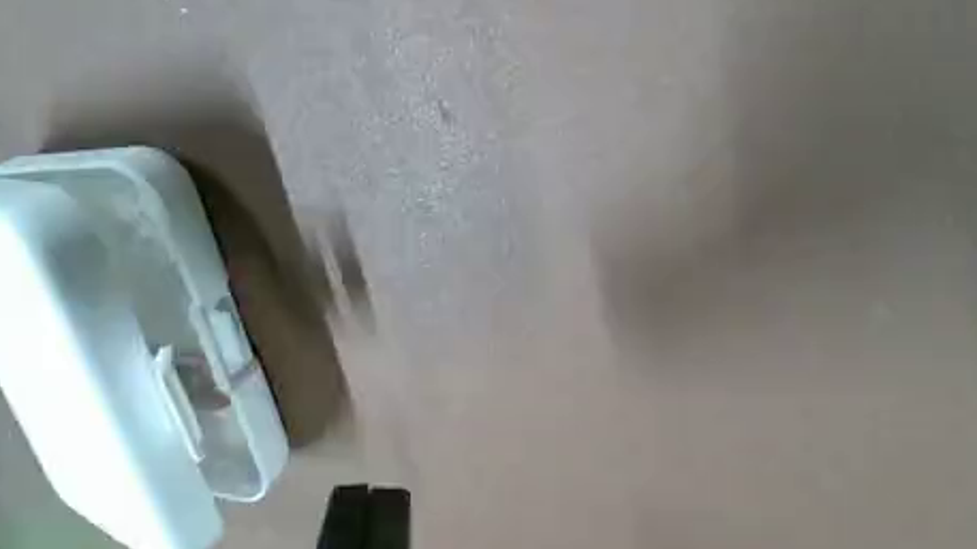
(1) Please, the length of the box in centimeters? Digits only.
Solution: 11.5
